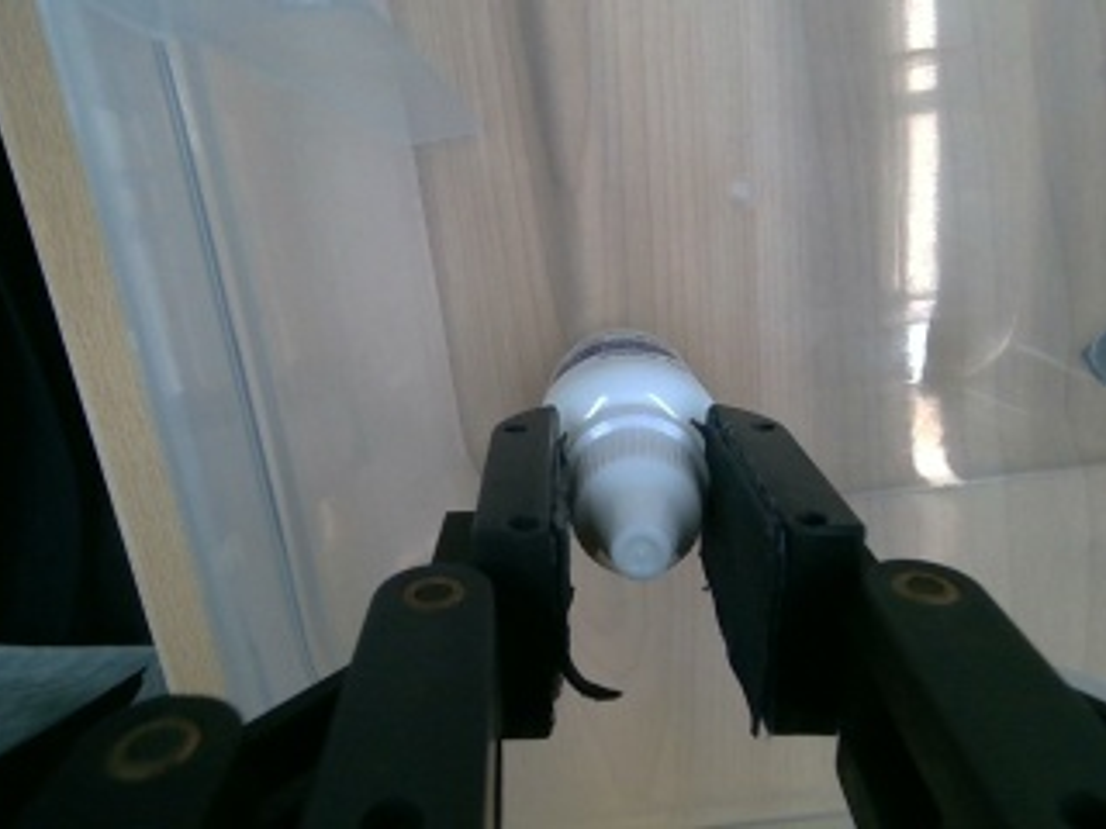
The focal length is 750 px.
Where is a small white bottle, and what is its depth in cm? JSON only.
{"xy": [627, 395], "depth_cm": 10.5}
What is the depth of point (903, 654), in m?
0.06
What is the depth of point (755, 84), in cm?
15.5
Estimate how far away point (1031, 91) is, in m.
0.15
